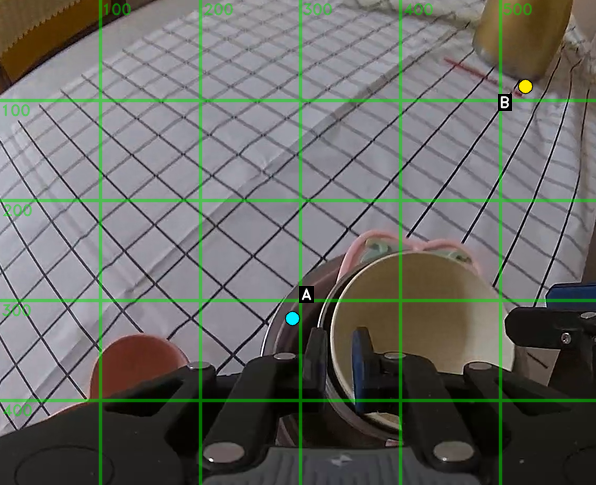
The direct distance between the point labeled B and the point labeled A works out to 21 in.
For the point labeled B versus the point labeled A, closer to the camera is the point labeled A.
